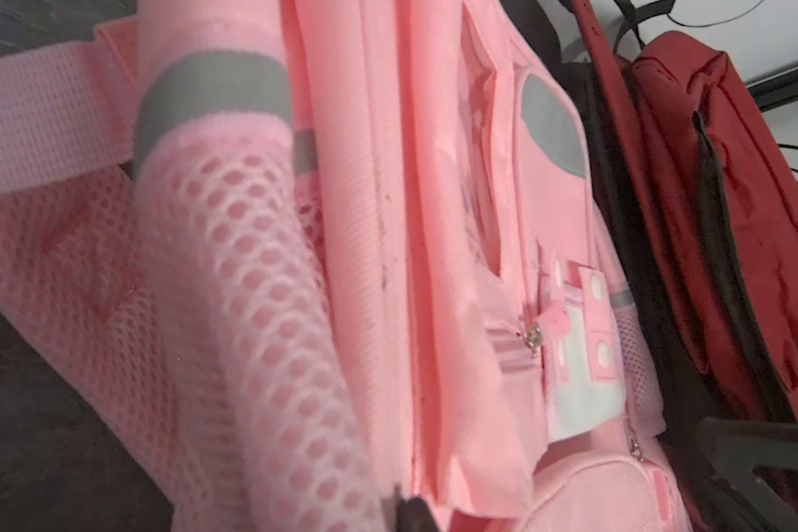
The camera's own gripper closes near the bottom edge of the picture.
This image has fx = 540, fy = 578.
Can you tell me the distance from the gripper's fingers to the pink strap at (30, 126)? 10.0 centimetres.
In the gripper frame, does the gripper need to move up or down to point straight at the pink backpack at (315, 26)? You'd move up.
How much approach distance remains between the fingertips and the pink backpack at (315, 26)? Around 5.0 centimetres to go.
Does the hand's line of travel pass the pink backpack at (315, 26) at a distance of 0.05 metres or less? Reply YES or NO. NO
